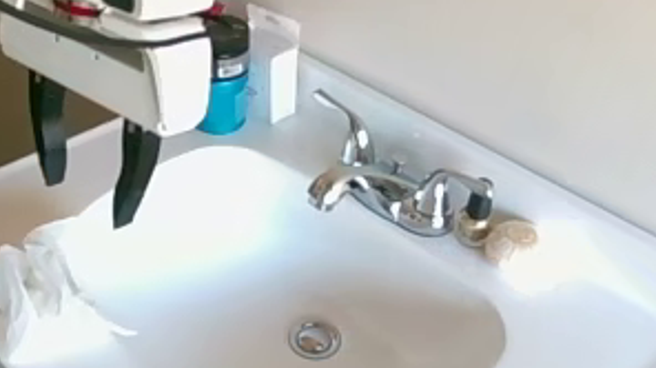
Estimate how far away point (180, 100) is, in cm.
58.2
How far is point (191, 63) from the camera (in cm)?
58.2
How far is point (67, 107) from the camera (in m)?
0.693
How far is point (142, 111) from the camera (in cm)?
59.5
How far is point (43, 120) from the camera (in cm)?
68.8
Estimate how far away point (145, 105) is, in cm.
59.2
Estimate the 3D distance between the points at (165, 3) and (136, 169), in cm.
13.7
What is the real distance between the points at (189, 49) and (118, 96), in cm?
6.7
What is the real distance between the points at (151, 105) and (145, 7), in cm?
7.0
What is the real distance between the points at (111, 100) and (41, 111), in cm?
10.1
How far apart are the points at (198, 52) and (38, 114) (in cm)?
17.5
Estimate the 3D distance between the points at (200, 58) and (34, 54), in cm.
15.3
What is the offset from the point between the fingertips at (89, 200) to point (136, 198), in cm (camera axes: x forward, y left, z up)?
-3.6, -4.3, 0.4
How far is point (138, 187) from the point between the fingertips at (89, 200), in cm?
6.3
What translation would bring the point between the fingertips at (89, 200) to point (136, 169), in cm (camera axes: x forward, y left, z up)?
-5.5, -4.6, 2.6
